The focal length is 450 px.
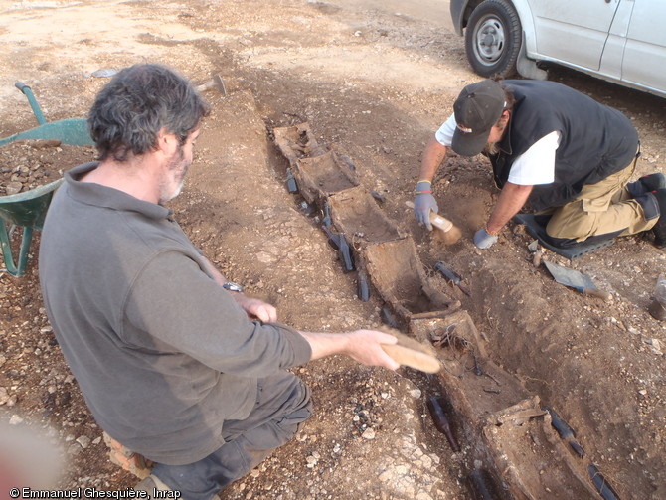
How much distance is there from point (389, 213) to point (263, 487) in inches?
115

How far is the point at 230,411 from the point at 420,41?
8412 mm

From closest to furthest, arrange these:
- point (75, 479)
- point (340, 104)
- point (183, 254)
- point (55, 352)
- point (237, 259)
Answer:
point (183, 254) < point (75, 479) < point (55, 352) < point (237, 259) < point (340, 104)

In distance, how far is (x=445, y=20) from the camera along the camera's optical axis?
994 centimetres

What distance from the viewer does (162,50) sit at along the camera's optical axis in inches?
321

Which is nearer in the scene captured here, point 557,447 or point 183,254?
point 183,254

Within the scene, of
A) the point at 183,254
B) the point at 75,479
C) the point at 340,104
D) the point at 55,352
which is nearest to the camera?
the point at 183,254

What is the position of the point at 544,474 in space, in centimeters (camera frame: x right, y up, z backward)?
(121, -129, -260)

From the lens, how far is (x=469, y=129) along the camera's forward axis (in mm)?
3400

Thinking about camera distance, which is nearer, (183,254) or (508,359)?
(183,254)

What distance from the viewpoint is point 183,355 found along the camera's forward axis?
5.92 ft

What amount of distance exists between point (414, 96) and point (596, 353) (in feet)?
14.8

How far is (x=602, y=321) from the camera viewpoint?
3.44 metres

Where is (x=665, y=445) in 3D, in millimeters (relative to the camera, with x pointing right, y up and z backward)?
(2037, -1200, -2785)

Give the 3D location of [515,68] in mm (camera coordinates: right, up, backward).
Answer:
(2809, 2801, -7000)

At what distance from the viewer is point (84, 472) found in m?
2.45

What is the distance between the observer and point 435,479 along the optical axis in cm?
251

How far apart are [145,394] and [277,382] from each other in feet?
2.73

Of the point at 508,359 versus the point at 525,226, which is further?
the point at 525,226

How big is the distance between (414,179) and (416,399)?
271 centimetres

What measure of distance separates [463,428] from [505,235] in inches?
84.1

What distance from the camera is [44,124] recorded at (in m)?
4.50

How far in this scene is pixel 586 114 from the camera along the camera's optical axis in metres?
3.59
